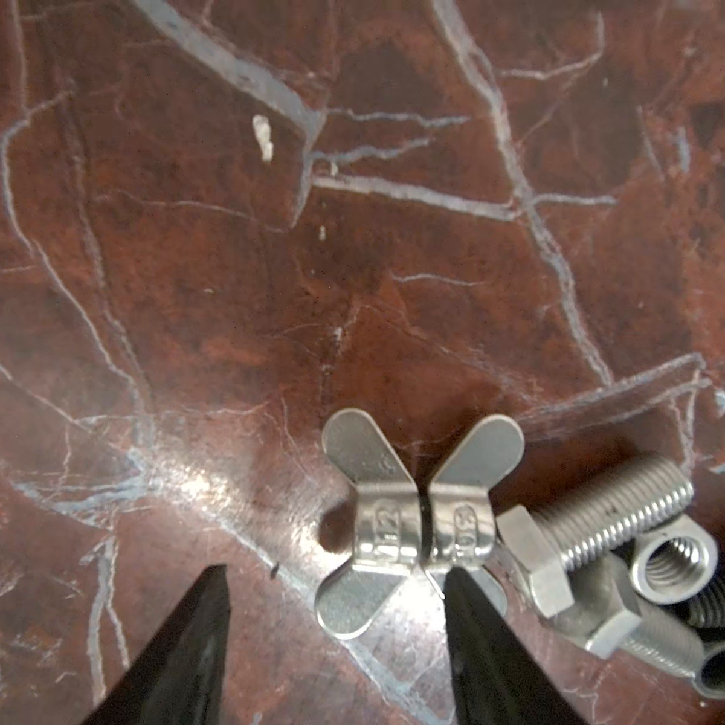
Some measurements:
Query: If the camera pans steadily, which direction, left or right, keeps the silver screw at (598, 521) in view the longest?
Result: right
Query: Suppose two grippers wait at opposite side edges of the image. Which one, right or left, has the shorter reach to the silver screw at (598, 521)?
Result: right
